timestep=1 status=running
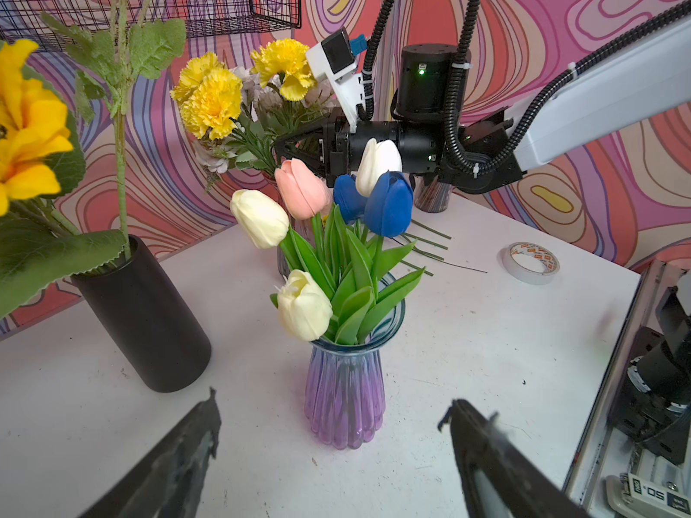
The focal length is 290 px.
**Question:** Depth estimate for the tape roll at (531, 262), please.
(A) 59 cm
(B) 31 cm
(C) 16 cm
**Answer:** (A)

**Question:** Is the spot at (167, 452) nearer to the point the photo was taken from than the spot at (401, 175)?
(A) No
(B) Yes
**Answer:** (B)

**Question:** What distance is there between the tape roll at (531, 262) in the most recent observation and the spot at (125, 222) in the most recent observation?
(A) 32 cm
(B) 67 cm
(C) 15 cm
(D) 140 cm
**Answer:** (B)

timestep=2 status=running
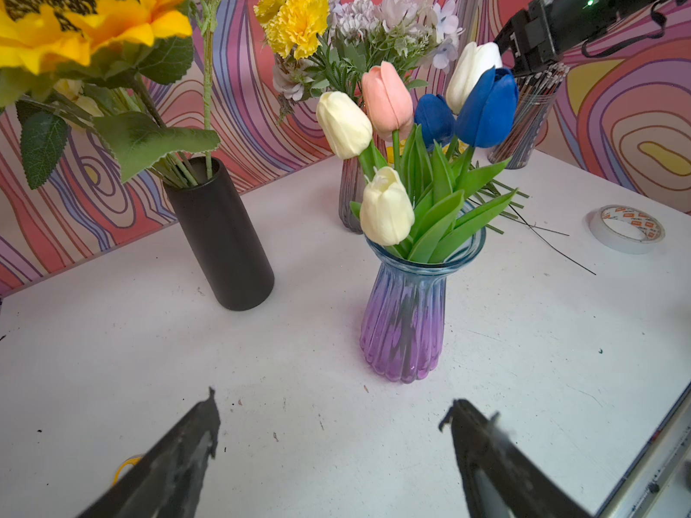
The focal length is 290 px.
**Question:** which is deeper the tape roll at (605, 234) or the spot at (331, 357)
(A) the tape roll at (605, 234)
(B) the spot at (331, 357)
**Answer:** (A)

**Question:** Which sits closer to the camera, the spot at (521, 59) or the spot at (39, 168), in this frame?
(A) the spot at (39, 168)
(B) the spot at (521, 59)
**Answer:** (A)

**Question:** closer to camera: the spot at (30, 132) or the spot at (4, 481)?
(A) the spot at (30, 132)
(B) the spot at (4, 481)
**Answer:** (A)

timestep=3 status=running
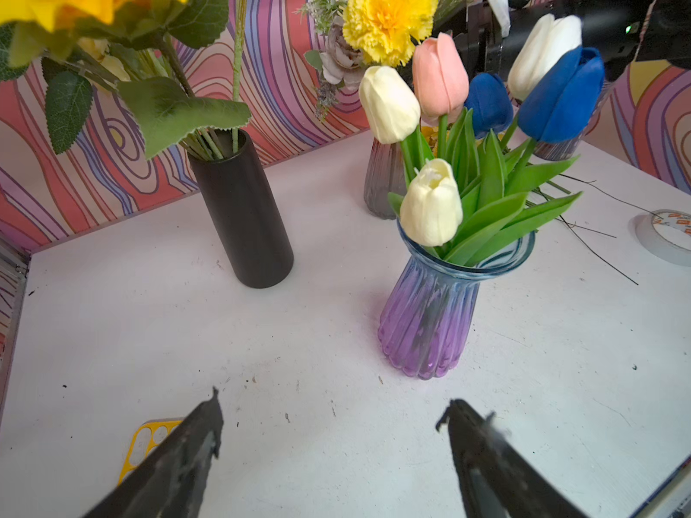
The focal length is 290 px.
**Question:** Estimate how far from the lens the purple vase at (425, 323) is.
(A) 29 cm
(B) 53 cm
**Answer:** (A)

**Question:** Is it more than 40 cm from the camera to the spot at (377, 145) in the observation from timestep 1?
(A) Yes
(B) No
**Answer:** (B)

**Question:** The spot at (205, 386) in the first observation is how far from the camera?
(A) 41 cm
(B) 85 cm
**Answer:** (A)

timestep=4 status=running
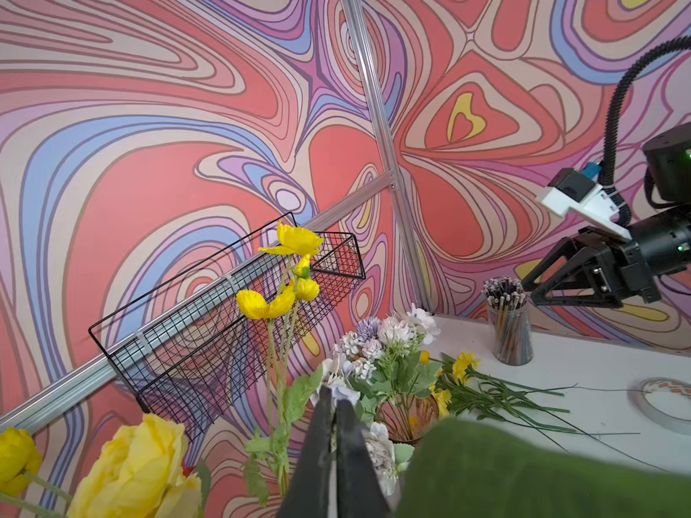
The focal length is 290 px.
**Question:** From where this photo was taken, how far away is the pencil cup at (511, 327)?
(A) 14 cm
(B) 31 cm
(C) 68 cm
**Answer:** (C)

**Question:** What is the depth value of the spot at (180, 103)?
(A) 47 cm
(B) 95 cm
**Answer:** (A)

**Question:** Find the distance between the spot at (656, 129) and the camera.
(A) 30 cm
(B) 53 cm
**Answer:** (B)

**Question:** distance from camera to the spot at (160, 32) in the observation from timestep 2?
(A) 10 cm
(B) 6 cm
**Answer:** (A)

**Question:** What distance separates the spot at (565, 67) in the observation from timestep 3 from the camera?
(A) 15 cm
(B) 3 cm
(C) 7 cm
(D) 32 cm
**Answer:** (A)

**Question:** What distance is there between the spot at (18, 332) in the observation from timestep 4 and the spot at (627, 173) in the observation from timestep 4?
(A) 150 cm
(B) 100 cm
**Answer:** (B)

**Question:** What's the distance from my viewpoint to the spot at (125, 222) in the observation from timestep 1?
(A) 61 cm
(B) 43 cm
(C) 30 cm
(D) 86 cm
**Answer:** (C)

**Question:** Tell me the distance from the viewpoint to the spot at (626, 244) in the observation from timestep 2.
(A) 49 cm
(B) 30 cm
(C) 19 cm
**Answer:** (A)

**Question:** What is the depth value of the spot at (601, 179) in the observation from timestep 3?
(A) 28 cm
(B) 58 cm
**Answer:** (B)

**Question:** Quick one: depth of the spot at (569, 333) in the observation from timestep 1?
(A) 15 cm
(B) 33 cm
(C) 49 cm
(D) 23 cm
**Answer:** (C)

